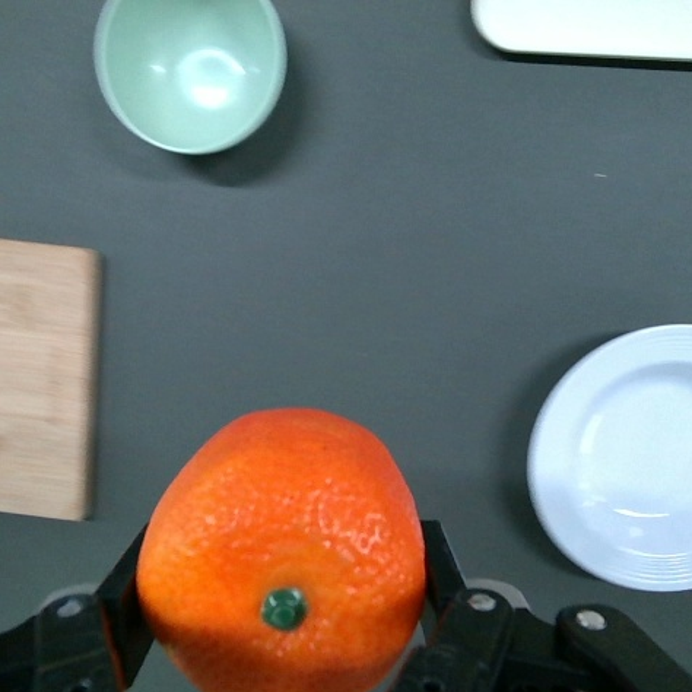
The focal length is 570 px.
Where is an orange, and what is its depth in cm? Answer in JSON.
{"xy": [282, 575], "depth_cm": 11.8}
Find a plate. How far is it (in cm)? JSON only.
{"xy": [662, 466], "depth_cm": 46.7}
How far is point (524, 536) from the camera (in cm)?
49.1
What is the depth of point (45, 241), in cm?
48.0
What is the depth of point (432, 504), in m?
0.492
